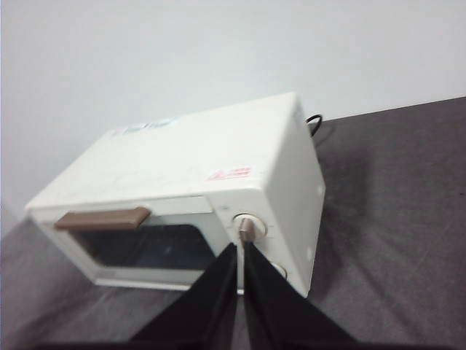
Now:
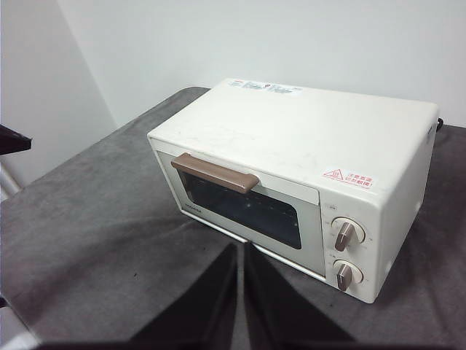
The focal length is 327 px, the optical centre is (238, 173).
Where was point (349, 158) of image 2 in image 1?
[228, 158]
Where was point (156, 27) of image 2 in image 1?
[38, 110]
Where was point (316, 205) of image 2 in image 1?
[211, 212]
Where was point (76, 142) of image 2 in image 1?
out of view
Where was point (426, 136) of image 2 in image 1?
[293, 119]
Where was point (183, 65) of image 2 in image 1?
[76, 139]
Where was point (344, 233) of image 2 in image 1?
[243, 229]
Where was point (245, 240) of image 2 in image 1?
[173, 287]
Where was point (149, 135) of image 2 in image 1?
[28, 207]
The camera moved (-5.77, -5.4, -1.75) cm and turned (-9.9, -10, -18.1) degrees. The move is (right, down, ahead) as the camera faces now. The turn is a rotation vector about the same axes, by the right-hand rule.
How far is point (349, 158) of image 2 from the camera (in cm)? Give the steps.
Same point in image 1: (228, 158)
Lens distortion: small
Corrected for the turn = (228, 158) rotated by (9.9, 10, 18.1) degrees = (300, 107)
Disparity in y = 107 - 158 = -51 px
Pixels from centre = 107 - 173 = -66 px
Depth = (focal length * move down - pixels from centre * move ahead) / disparity = (327 * (-5.4) - (-66) * (-1.75)) / (-51) = (-1765.8 - 115.5) / (-51) = -1881.3 / (-51) = 36.9 cm
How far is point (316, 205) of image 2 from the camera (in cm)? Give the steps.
Same point in image 1: (211, 212)
Lens distortion: small
Corrected for the turn = (211, 212) rotated by (9.9, 10, 18.1) degrees = (266, 155)
Disparity in x = 266 - 316 = -50 px
Pixels from centre = 266 - 238 = 28 px
Depth = (focal length * move right - pixels from centre * move ahead) / disparity = (327 * (-5.77) - 28 * (-1.75)) / (-50) = (-1886.79 - (-49)) / (-50) = -1837.79 / (-50) = 36.8 cm
